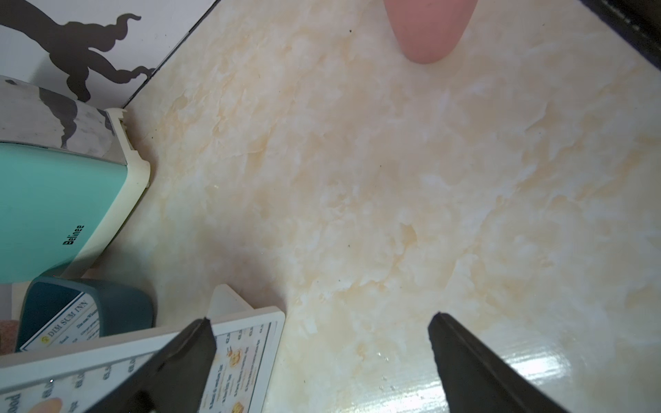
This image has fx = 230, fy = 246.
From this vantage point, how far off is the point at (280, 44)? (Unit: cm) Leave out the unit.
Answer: 31.4
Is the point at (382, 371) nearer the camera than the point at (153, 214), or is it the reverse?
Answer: point at (382, 371)
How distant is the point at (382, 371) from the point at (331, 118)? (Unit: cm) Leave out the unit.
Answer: 24.5
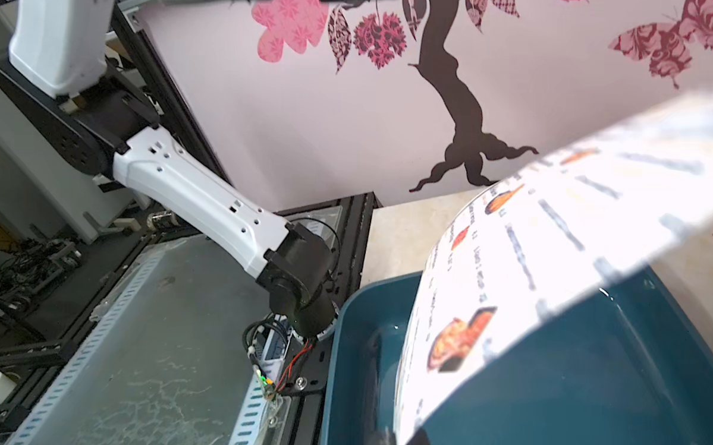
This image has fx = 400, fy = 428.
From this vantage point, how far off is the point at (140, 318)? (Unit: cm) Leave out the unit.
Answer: 76.4
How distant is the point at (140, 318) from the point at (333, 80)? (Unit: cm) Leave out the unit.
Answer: 52.9
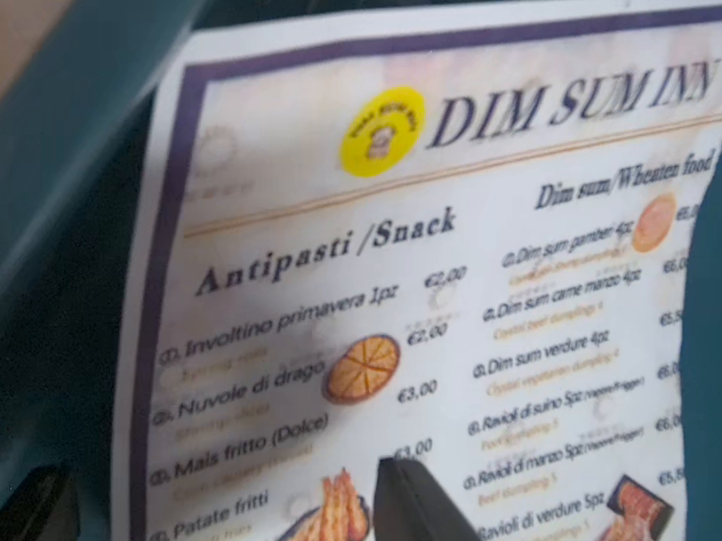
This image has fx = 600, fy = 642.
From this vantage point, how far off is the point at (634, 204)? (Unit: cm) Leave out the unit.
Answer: 13.7
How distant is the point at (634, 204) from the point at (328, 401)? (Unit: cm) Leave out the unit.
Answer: 7.3
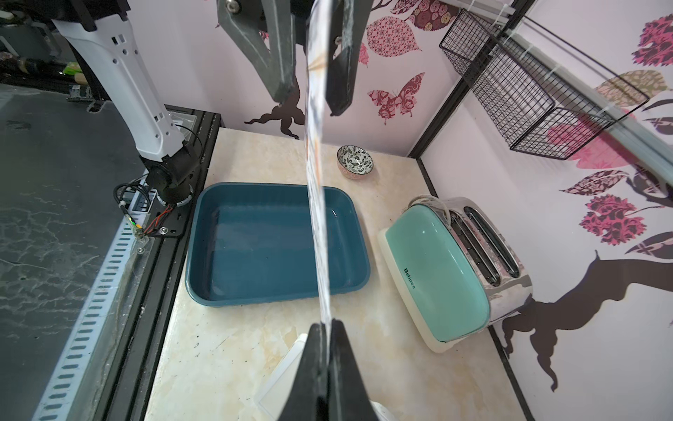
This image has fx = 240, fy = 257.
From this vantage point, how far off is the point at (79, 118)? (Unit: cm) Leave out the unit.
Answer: 60.0
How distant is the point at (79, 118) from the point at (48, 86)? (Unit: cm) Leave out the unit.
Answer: 13.6
